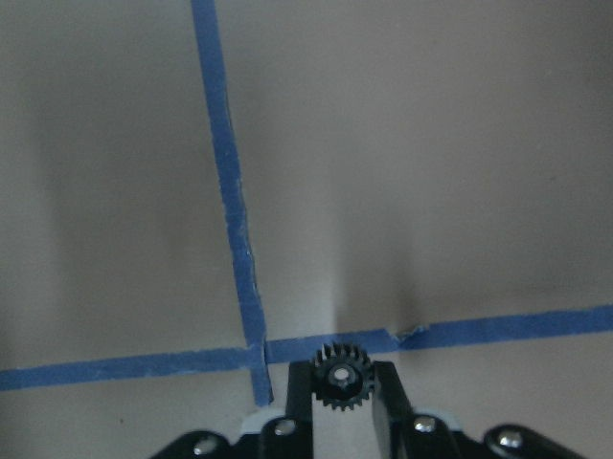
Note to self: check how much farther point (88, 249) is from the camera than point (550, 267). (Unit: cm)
about 3.5cm
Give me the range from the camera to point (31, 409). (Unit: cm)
about 21.3cm
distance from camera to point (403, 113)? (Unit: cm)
about 17.2cm
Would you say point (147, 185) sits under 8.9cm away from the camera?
no
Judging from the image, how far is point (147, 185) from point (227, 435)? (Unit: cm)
about 11.5cm
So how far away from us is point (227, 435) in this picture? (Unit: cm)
about 19.5cm
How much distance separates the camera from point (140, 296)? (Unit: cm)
about 19.8cm
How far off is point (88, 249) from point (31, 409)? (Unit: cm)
about 8.6cm
